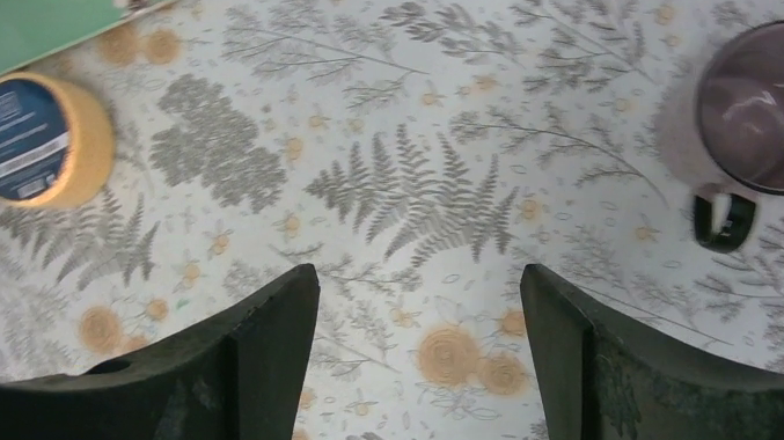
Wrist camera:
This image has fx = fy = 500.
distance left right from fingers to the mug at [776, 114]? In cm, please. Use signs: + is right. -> 23.2
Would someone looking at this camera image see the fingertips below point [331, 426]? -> no
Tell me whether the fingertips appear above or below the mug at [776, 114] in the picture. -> below
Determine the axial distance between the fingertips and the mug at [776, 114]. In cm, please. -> 17.5
